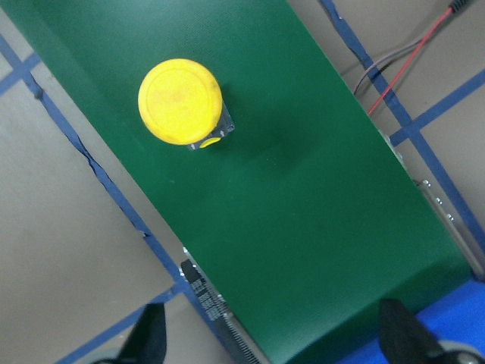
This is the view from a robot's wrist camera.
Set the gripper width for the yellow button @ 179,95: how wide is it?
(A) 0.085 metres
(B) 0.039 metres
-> (B) 0.039 metres
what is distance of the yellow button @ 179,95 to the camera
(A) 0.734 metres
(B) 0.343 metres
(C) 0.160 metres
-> (C) 0.160 metres
